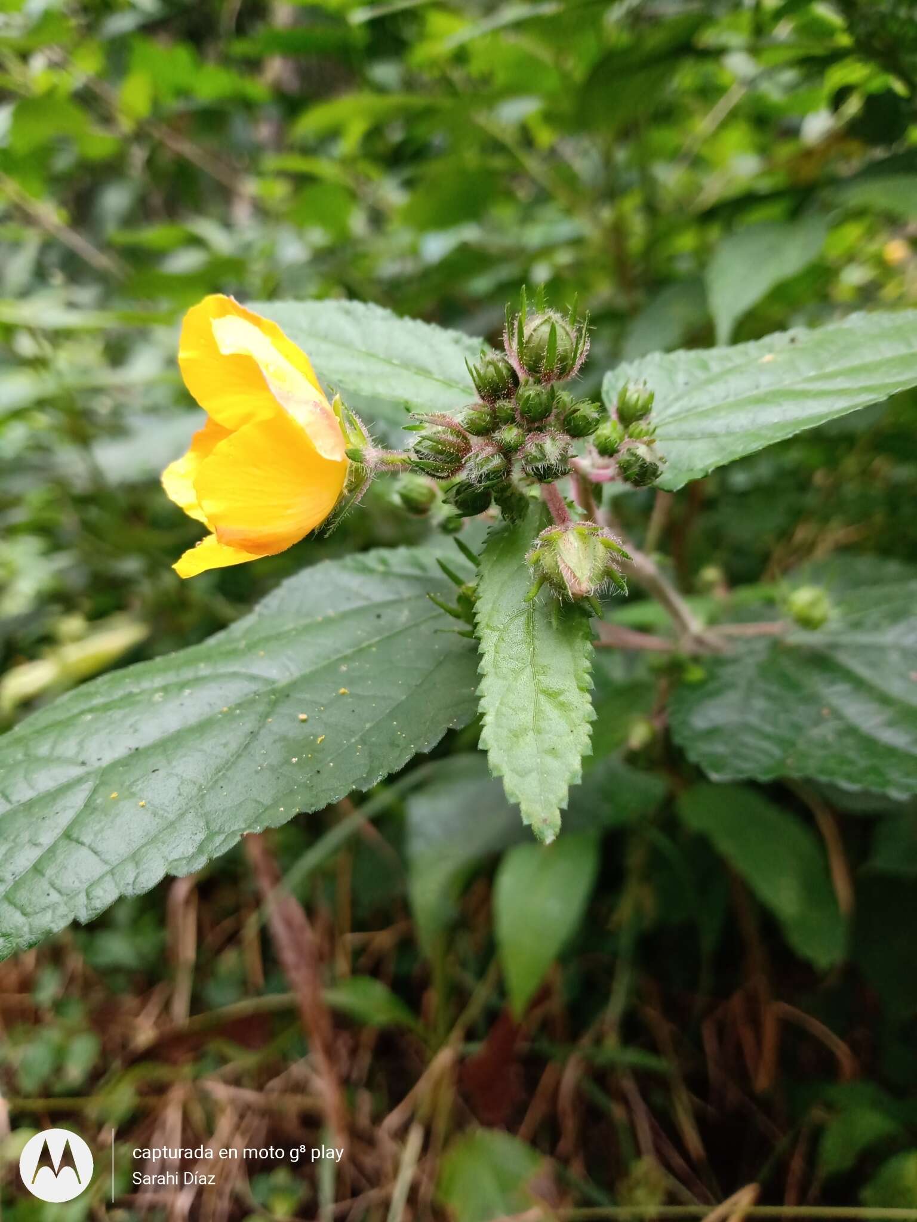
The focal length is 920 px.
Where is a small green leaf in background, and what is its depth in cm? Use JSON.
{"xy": [531, 679], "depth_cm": 12.2}
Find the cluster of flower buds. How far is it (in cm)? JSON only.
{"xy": [513, 417], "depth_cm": 14.0}
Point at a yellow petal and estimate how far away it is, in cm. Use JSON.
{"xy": [252, 372], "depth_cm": 13.1}
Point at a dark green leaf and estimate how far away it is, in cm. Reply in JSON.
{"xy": [772, 863], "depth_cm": 21.0}
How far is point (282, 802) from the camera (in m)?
0.130
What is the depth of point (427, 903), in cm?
23.4
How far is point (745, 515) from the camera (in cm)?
27.8
